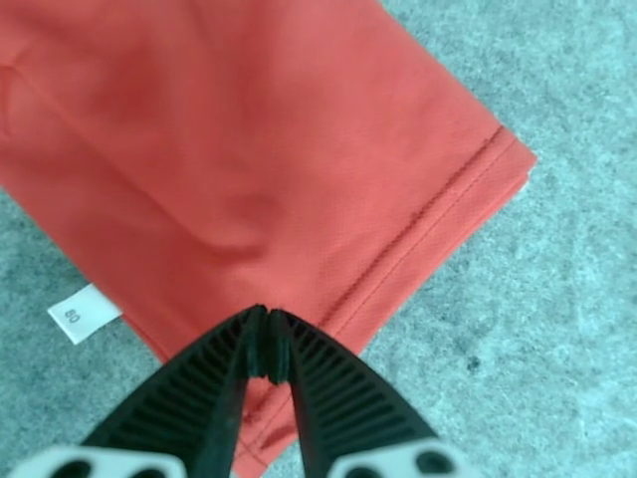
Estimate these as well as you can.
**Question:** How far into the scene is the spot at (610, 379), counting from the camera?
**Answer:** 0.19 metres.

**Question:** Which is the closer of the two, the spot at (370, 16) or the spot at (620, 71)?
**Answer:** The spot at (370, 16).

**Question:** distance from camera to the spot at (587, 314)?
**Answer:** 0.19 metres.

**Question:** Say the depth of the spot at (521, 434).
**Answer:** 0.18 metres.

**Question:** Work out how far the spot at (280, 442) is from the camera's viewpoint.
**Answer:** 0.15 metres.

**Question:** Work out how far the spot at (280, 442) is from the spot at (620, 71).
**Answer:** 0.20 metres.

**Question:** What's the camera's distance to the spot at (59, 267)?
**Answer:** 0.17 metres.

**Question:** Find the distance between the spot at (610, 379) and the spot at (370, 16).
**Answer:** 0.17 metres.

